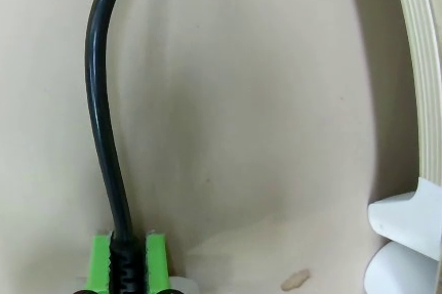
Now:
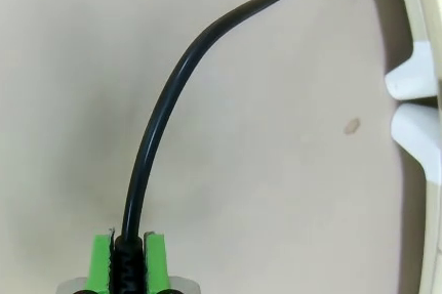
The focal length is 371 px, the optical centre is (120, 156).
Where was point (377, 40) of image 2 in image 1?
[365, 148]
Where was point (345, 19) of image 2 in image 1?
[306, 118]
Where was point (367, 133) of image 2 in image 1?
[322, 286]
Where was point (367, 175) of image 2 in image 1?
out of view
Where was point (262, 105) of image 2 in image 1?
hidden
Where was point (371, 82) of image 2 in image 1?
[342, 215]
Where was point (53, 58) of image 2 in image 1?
out of view
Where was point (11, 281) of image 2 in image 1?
out of view
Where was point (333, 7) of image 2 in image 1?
[286, 98]
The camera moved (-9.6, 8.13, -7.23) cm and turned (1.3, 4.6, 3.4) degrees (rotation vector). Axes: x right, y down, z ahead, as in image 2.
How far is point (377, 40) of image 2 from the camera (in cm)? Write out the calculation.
Match in image 1: (365, 148)
Lens distortion: too large to triangulate
Depth by eye ≈ 22.3 cm
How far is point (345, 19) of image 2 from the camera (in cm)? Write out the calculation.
Match in image 1: (306, 118)
Lens distortion: too large to triangulate
Depth by eye ≈ 22.0 cm
